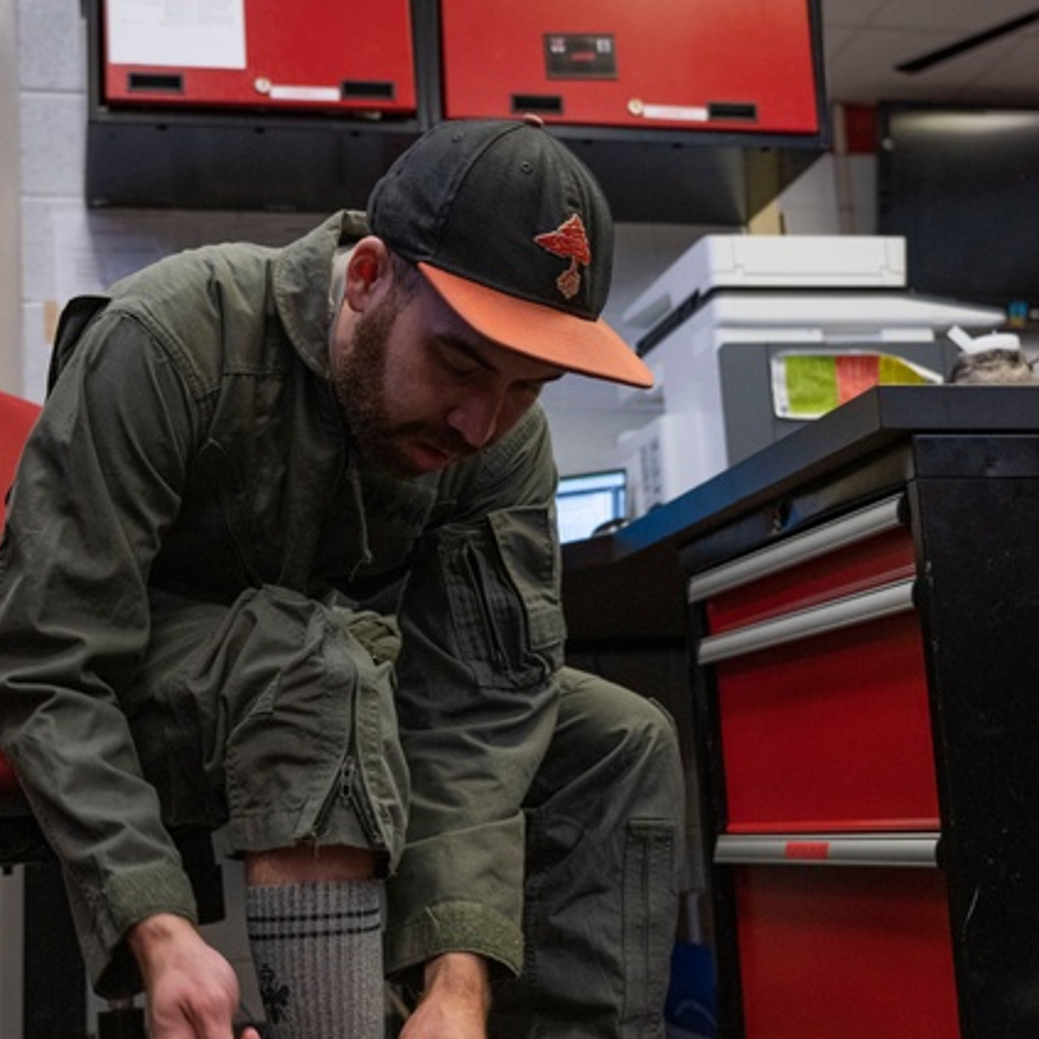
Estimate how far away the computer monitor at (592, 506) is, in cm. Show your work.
Edges: (590, 472), (590, 538)
True size ≈ 9.8 cm
Size in the image = 538 − 472 = 66 px
Focal length ≈ 1570 px
Distance from the camera = focal length × true size / size in the image = 1570 × 9.8 / 66 = 233.1 cm
